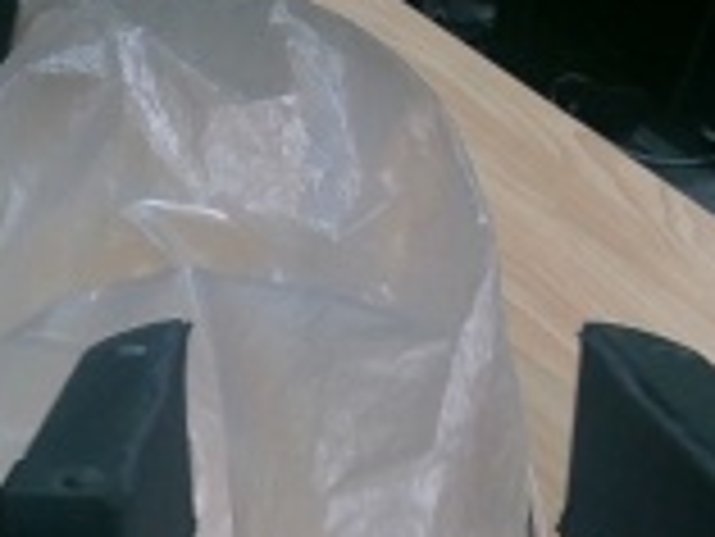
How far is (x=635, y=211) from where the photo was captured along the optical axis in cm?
48.0

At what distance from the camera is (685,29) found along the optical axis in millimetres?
1421

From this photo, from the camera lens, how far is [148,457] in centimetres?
7.6

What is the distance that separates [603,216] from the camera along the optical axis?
18.71 inches

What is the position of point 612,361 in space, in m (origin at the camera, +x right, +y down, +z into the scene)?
(0.023, 0.009, 0.092)

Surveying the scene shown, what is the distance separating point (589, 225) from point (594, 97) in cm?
116.6

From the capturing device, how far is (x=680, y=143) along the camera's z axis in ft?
5.17

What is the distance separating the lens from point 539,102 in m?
0.55

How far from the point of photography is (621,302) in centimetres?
43.1

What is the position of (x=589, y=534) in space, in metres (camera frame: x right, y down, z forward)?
(0.022, 0.026, 0.096)

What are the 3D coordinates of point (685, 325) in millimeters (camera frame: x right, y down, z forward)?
(137, 25, 423)

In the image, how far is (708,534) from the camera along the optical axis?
74 millimetres

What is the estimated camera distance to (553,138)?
1.719 feet
